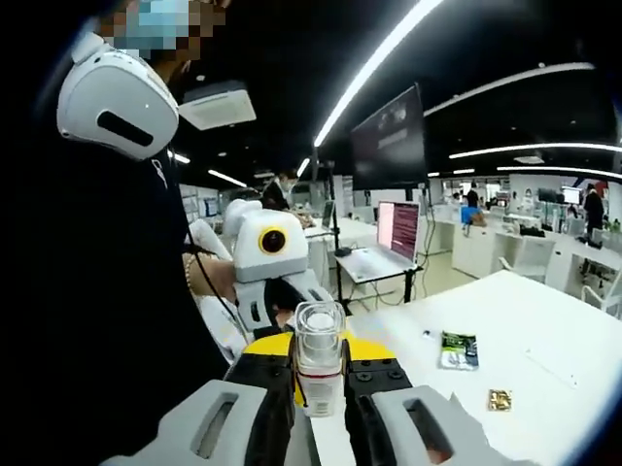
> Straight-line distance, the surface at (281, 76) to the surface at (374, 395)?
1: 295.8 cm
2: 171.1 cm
1: 295.8 cm
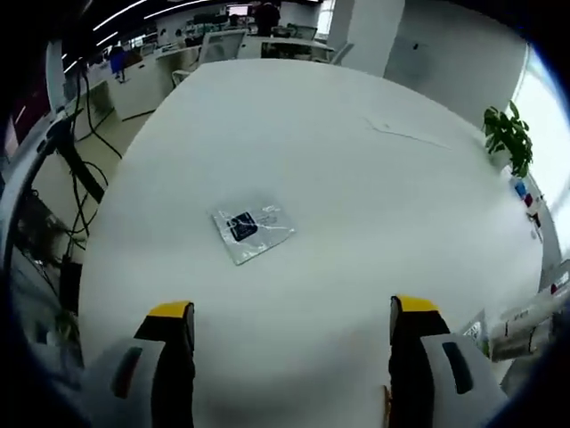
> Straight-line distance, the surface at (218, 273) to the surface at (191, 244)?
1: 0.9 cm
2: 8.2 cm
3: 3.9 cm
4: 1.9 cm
3: 3.9 cm
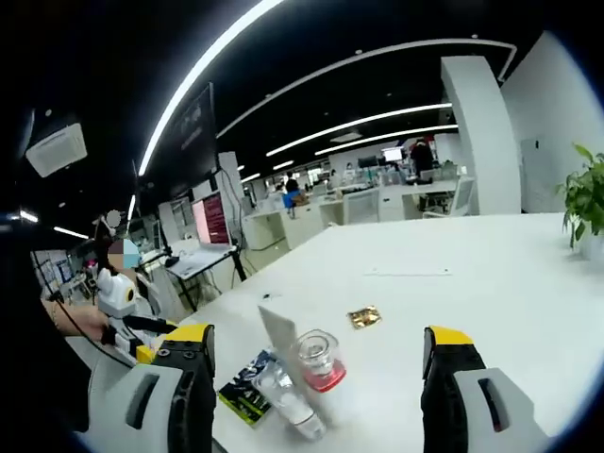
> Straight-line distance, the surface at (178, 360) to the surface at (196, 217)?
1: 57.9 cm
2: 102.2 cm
2: 102.2 cm
